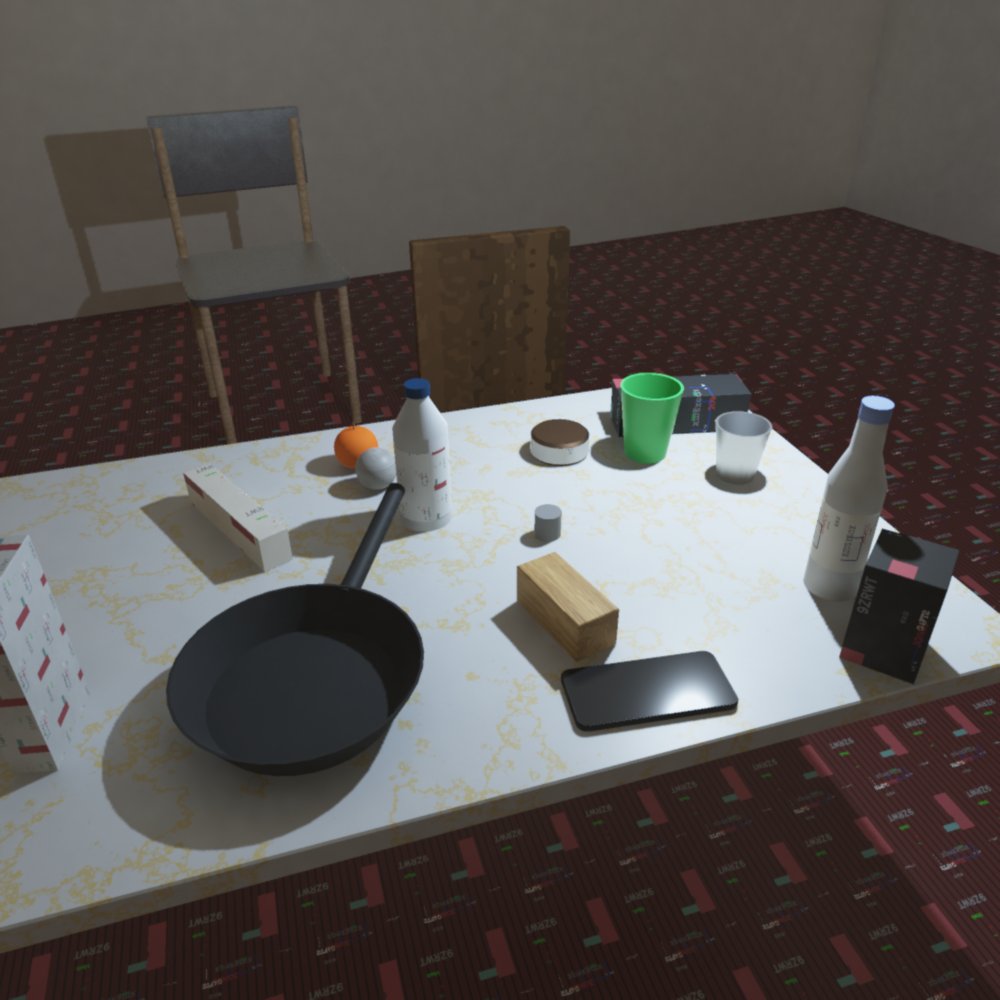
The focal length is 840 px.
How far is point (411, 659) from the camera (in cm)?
82.3
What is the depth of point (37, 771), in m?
0.75
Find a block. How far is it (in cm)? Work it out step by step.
Pixel: (567, 606)
Edge pixels: (525, 563), (609, 646)
Span in pixels = sqrt((609 - 525)^2 + (646 - 563)^2) = 118 px
Real span: about 12.7 cm
Depth = focal length * real span / span in pixels = 840 * 12.7 / 118 = 90.4 cm
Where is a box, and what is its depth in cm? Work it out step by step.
Pixel: (898, 604)
Edge pixels: (875, 670), (919, 539)
Span in pixels = sqrt((919 - 875)^2 + (670 - 539)^2) = 138 px
Real span: about 13.8 cm
Depth = focal length * real span / span in pixels = 840 * 13.8 / 138 = 84.0 cm
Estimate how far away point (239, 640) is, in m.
0.87
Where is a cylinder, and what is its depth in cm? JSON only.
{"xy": [547, 522], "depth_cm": 101.8}
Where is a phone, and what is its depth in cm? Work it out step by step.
Pixel: (647, 690)
Edge pixels: (568, 701), (727, 679)
Span in pixels = sqrt((727 - 568)^2 + (701 - 679)^2) = 161 px
Real span: about 16.1 cm
Depth = focal length * real span / span in pixels = 840 * 16.1 / 161 = 84.0 cm
